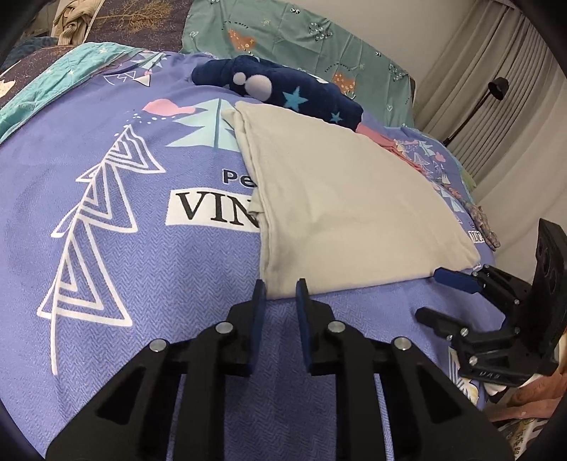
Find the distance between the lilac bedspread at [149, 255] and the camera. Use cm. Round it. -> That's 11 cm.
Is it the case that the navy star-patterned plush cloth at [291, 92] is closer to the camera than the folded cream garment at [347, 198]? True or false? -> false
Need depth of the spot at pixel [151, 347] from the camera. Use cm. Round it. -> Roughly 6 cm from the viewpoint.
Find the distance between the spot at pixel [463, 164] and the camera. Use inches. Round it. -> About 40 in from the camera.
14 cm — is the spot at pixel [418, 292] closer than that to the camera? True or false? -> false
